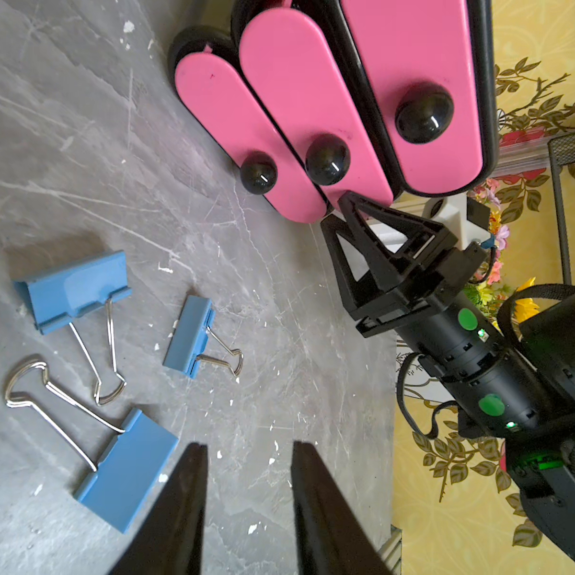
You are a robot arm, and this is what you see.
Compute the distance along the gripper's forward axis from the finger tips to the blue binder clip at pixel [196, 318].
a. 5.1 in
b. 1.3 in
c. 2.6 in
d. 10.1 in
a
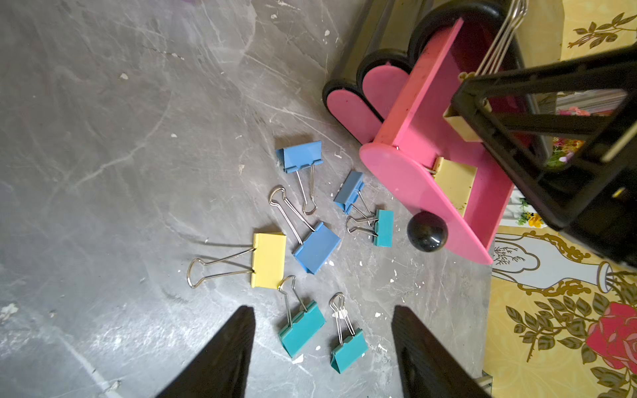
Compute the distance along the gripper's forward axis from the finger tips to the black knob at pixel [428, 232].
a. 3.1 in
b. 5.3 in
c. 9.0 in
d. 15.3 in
a
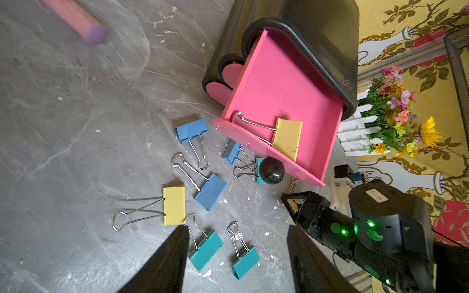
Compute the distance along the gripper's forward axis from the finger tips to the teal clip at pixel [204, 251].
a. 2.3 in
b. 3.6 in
b
